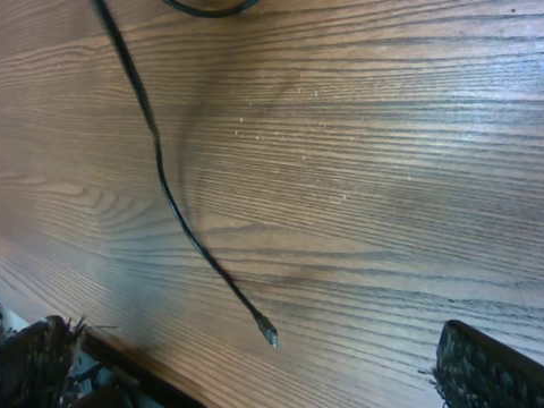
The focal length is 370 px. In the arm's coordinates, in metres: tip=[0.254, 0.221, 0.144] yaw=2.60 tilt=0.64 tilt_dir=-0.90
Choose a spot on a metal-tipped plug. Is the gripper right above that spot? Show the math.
Metal-tipped plug: at (268, 329)
Spot straight below the gripper: (409, 215)
Error right in the image ≈ -0.102 m
Error up in the image ≈ -0.112 m
Image right, in the arm's axes = (cos(yaw), sin(yaw)) = (cos(2.60), sin(2.60)) = (-0.857, 0.516)
Image up, in the arm's axes = (-sin(yaw), cos(yaw)) = (-0.516, -0.857)
Move = error right × image right + error up × image up = -0.102 × (-0.857, 0.516) + (-0.112) × (-0.516, -0.857) = (0.145, 0.043) m
New position = tip + move = (0.254, 0.221) + (0.145, 0.043) = (0.399, 0.264) m
Distance to move = √(0.145² + 0.043²) = 0.151 m
Lined up (within 0.02 m)? 0.151 ≥ 0.02, so no
